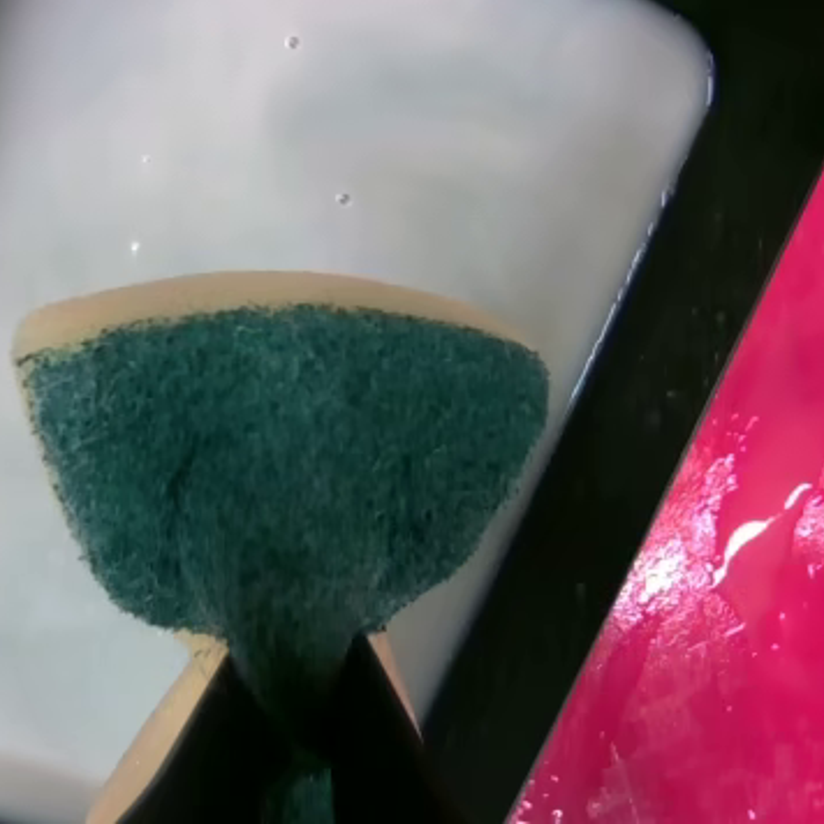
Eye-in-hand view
the green sponge at (x=290, y=427) vs the red tray at (x=808, y=688) closer to fingers:
green sponge
